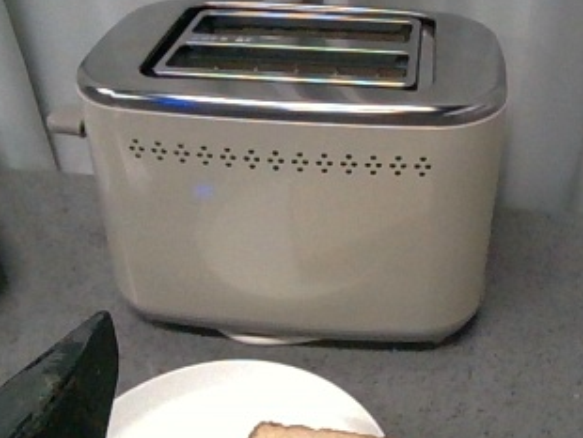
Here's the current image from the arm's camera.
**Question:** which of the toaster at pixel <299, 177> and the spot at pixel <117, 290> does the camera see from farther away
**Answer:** the spot at pixel <117, 290>

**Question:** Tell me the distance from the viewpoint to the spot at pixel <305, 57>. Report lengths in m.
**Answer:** 0.446 m

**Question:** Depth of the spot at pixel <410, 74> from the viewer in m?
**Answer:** 0.416 m

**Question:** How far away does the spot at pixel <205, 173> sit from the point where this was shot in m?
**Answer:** 0.428 m

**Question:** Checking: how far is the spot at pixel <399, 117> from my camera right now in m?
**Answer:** 0.390 m

